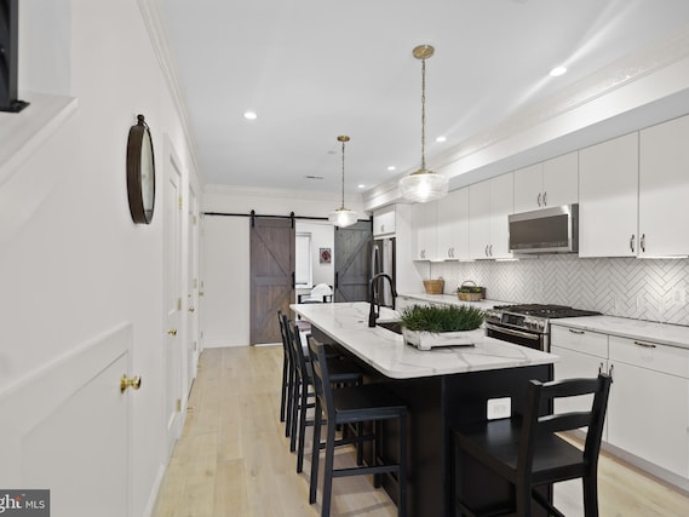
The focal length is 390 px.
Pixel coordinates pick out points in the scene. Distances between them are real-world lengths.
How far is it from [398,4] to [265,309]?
5.35m

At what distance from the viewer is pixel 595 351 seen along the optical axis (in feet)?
9.21

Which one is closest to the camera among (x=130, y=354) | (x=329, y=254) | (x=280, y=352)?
(x=130, y=354)

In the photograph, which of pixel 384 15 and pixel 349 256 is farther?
pixel 349 256

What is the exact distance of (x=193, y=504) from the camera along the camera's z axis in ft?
7.31

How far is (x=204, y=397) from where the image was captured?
399cm

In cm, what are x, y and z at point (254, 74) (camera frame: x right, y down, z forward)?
(-64, -132, 279)

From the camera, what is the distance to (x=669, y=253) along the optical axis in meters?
2.65

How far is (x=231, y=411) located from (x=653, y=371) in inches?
131

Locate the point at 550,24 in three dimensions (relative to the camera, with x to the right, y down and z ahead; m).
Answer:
(1.17, -1.33, 2.16)

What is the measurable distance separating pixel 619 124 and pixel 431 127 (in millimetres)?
1554

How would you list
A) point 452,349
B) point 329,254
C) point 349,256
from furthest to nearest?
1. point 329,254
2. point 349,256
3. point 452,349

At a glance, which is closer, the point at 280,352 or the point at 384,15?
the point at 384,15

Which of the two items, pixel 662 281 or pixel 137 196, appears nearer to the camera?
pixel 137 196

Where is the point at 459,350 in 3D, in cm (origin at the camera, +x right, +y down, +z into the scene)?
(59, 47, 195)

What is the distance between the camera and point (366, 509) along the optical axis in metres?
2.15

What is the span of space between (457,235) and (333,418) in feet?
12.2

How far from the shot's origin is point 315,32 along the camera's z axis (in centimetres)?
229

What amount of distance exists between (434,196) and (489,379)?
153 centimetres

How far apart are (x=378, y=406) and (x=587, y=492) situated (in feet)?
3.02

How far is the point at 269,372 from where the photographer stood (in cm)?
493

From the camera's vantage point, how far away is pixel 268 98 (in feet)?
10.5

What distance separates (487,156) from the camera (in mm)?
3891
